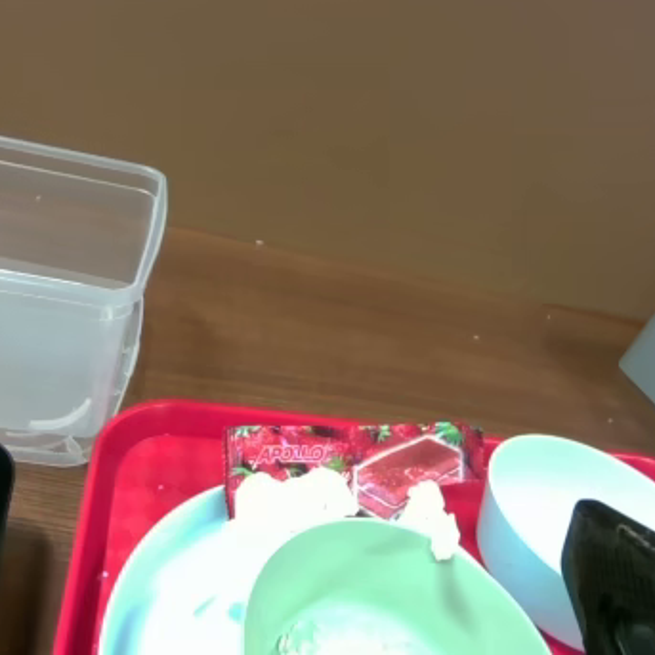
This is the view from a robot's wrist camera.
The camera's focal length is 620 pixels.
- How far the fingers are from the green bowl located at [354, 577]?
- Approx. 0.193 m.
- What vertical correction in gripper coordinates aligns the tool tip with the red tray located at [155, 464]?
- 0.149 m down.
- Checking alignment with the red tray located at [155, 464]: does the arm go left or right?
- Left.
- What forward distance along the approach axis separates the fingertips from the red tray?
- Approx. 0.193 m.
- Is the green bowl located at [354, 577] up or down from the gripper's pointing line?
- Down.
